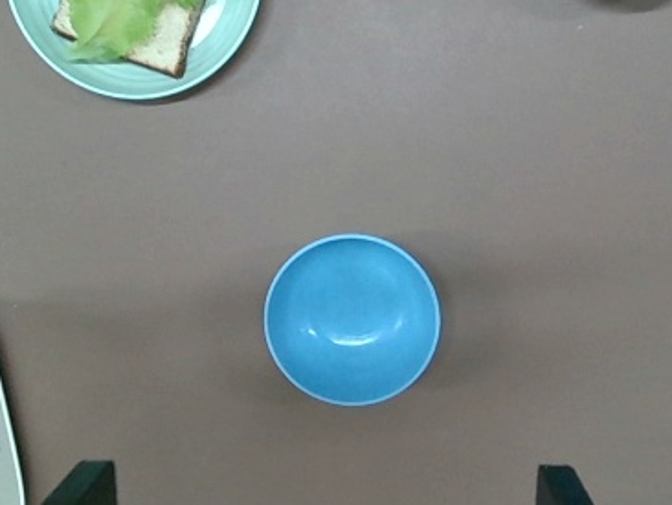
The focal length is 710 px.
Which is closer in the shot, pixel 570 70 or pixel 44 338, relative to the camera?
pixel 570 70

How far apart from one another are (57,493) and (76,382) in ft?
1.700

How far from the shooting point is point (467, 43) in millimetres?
552

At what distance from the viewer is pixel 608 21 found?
542 millimetres

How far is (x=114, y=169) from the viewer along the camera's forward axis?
58.9 centimetres

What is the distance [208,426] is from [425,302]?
0.221 metres

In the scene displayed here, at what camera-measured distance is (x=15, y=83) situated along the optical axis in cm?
58.1

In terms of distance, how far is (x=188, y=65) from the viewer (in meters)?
0.561

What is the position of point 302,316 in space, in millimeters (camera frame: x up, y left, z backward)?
(-51, 27, -579)

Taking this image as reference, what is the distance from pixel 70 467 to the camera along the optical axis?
0.639m

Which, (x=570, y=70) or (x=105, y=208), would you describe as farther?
(x=105, y=208)

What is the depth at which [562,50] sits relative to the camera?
549mm

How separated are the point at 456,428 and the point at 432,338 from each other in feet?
0.355

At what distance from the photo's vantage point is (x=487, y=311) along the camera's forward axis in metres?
0.591

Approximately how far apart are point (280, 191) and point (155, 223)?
10.7cm

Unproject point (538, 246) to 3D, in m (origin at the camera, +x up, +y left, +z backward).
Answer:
(0.005, -0.167, -0.579)

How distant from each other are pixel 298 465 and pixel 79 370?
0.667 feet

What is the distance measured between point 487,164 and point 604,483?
0.970ft

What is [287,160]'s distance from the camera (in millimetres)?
579

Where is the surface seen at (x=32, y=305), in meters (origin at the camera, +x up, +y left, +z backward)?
(-0.044, 0.255, -0.614)

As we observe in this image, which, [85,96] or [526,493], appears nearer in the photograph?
[85,96]
